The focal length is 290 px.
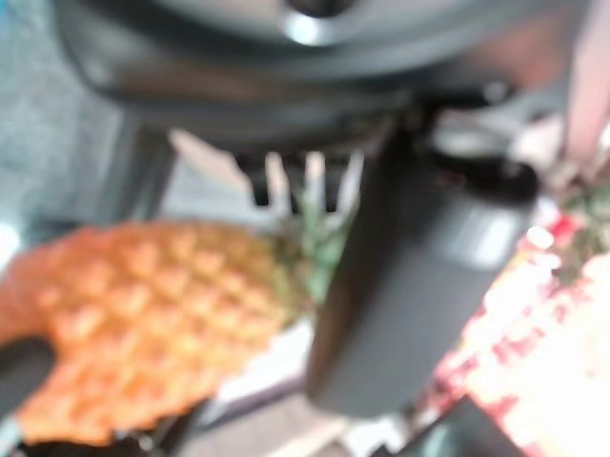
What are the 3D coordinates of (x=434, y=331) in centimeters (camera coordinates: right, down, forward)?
(3.1, 2.5, 7.9)

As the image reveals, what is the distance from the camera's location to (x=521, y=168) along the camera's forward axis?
0.170 ft

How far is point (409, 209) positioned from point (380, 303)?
0.030 meters

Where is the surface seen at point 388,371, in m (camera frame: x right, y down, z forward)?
(0.023, 0.044, 0.096)

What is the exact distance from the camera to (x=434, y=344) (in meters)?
0.083

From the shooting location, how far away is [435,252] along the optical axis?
0.057 meters

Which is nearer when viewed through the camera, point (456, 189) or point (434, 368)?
point (456, 189)

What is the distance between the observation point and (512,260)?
0.061m

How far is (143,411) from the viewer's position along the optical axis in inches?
5.26

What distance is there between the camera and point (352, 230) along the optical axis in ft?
0.256

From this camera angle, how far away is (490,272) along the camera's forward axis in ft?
0.201

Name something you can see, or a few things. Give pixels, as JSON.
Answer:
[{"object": "pineapple", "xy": [142, 314]}]

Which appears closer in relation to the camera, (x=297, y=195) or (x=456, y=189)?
(x=456, y=189)

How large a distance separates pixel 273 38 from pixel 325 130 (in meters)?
0.027

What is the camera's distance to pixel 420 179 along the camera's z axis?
0.054 m

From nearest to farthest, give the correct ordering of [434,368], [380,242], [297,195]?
[380,242] < [434,368] < [297,195]

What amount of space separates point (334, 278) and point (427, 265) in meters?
0.038

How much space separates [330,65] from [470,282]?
0.171 ft
